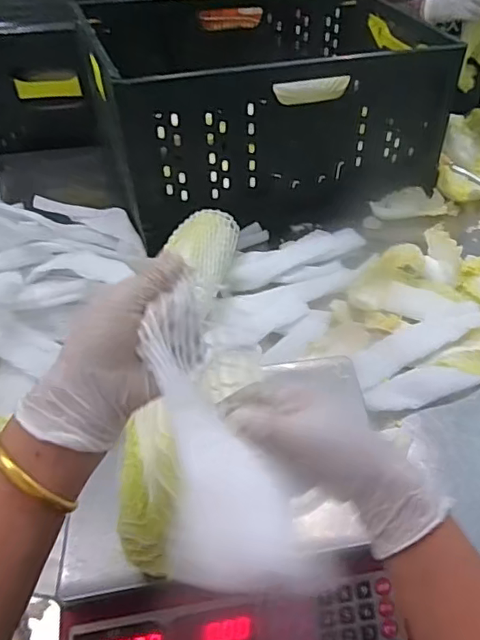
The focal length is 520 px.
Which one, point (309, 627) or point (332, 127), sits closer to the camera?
point (309, 627)

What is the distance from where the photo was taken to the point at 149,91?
0.743 meters

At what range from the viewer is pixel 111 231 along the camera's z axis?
97.3 centimetres

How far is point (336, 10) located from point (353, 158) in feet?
1.438

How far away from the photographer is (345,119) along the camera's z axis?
871 millimetres

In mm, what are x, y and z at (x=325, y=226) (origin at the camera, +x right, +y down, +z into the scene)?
(168, -183, 987)

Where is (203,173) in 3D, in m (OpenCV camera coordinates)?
(-0.054, -0.236, 0.847)

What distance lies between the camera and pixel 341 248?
0.898m

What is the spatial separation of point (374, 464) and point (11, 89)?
3.628ft

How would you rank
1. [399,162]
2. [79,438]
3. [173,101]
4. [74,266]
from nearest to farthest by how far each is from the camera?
1. [79,438]
2. [173,101]
3. [74,266]
4. [399,162]

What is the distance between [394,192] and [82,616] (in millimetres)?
837

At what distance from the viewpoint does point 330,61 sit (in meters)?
0.802

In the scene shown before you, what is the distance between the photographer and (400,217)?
0.963m

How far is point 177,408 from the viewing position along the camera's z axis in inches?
12.30

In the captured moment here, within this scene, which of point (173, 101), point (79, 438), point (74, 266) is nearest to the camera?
point (79, 438)

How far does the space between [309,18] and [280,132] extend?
446mm

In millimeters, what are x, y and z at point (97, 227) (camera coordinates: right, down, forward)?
(-244, -168, 976)

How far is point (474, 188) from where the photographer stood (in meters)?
0.980

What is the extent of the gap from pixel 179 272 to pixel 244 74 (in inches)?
21.19

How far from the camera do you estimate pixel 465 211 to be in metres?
1.014

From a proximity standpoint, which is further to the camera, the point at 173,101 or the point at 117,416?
the point at 173,101

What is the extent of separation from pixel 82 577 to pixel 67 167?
0.880 metres

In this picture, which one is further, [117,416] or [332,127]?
[332,127]
